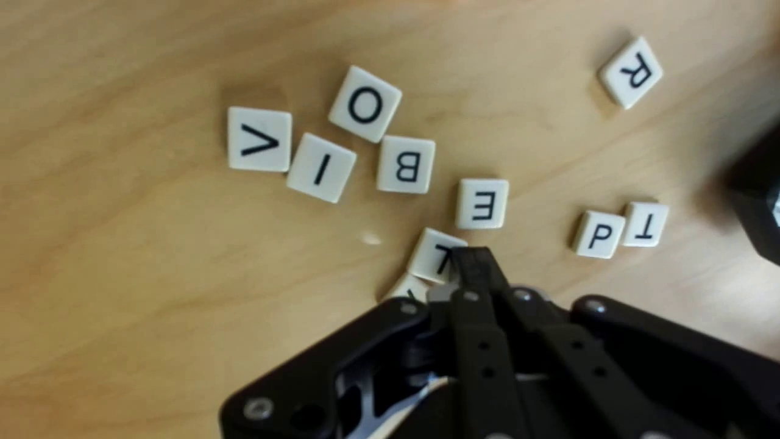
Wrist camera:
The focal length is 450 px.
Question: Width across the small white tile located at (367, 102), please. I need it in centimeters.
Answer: Width-wise, the small white tile located at (367, 102) comes in at 1.8 centimeters.

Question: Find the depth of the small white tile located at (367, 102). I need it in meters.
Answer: The distance from the camera to the small white tile located at (367, 102) is 0.141 meters.

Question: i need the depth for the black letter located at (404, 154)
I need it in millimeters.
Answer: The distance from the camera to the black letter located at (404, 154) is 150 millimeters.

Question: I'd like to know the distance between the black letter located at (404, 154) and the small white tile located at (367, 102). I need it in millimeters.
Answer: The estimated distance from the small white tile located at (367, 102) to the black letter located at (404, 154) is 21 millimeters.

